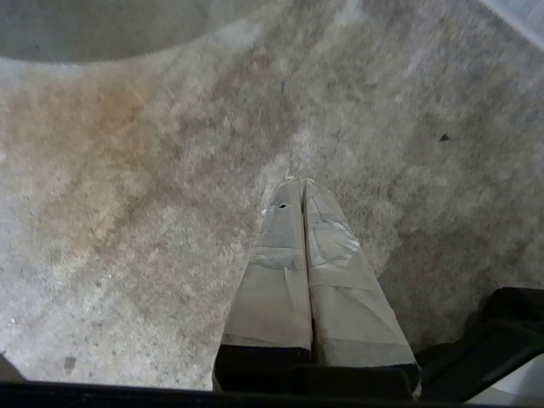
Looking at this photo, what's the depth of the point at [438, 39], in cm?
around 55 centimeters
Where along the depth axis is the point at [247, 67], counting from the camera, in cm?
around 55 centimeters
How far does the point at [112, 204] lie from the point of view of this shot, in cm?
around 56 centimeters
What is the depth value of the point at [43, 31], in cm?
around 56 centimeters
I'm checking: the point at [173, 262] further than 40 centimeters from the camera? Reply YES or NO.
YES
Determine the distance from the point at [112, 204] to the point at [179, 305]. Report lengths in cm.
around 19 centimeters
